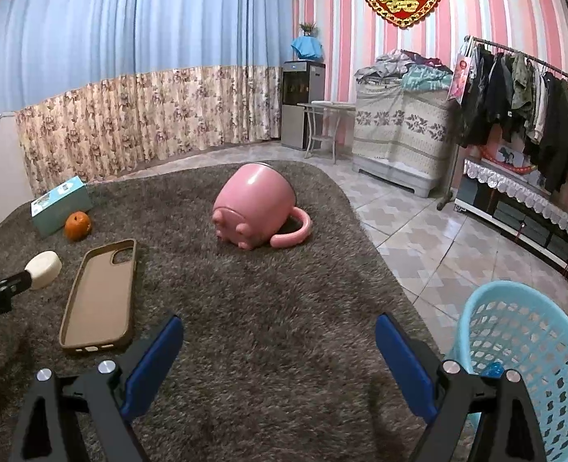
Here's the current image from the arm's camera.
> 0.8 m — is the spot at pixel (133,51) closer than that to the camera? (Y/N)
N
> 3 m — is the spot at pixel (221,50) closer than that to the camera? (Y/N)
Y
> Is the distance from the camera to the spot at pixel (361,66) greater than the distance to the spot at pixel (265,420)? (Y/N)
Y
> Which has the larger depth value, the spot at pixel (337,317) or the spot at pixel (452,126)?
The farther one is the spot at pixel (452,126).
> Between the spot at pixel (361,66) and the spot at pixel (337,317), how far is it (metres)?
Estimated: 2.7 m.
